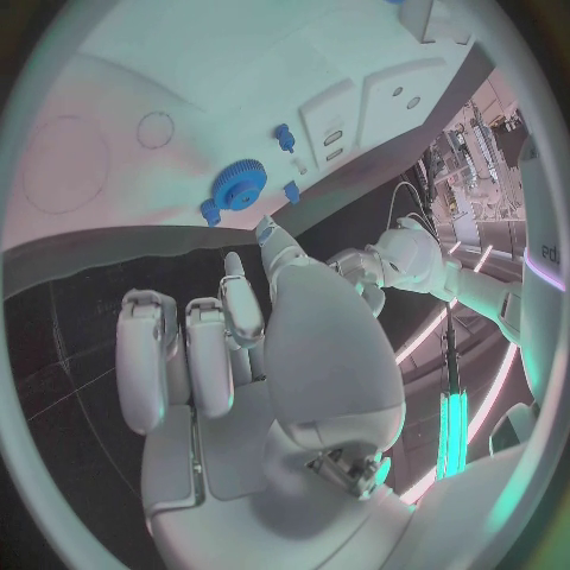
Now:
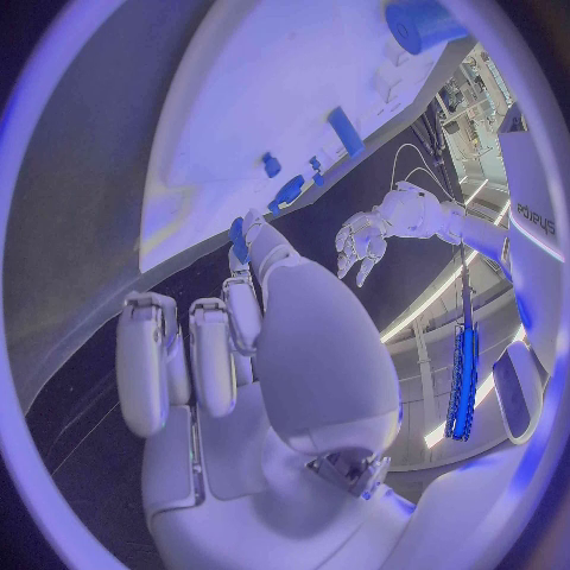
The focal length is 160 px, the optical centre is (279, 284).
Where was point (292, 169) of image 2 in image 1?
[243, 129]
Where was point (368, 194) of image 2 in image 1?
[350, 242]
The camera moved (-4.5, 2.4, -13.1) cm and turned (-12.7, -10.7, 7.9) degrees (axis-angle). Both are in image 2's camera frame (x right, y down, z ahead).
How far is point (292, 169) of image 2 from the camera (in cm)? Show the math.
Same point in image 1: (243, 129)
Lens distortion: too large to triangulate
Depth by eye ≈ 21.3 cm
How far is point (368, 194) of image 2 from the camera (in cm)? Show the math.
Same point in image 1: (350, 242)
Lens distortion: too large to triangulate
Depth by eye ≈ 68.7 cm
